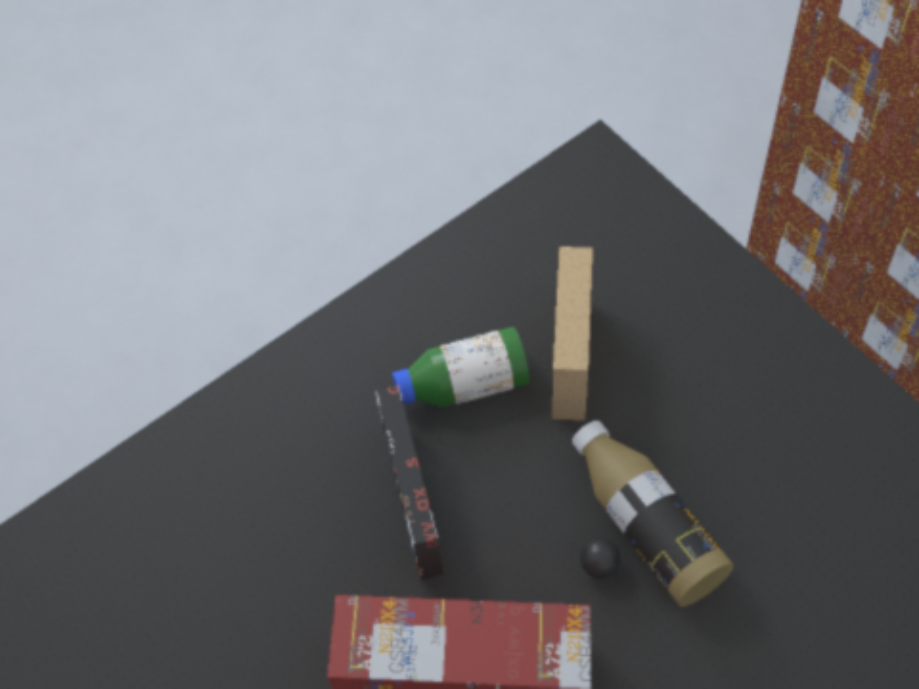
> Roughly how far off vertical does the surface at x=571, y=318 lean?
90°
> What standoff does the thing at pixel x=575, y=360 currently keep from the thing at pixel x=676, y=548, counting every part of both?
22 mm
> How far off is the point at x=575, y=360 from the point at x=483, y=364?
91 mm
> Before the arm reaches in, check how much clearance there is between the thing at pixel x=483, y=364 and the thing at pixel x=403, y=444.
11 mm
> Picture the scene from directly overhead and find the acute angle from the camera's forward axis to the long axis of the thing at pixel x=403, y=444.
9°
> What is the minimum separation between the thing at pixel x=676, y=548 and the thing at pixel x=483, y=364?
71 mm
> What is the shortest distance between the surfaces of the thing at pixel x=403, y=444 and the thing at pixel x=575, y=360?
129 mm
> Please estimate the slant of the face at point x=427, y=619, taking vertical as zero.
90°
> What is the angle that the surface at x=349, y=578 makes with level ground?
0°
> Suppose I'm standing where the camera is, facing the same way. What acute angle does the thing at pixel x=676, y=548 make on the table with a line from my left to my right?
57°
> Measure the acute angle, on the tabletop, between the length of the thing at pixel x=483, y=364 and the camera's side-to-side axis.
16°
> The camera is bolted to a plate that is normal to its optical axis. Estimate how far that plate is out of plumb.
59°
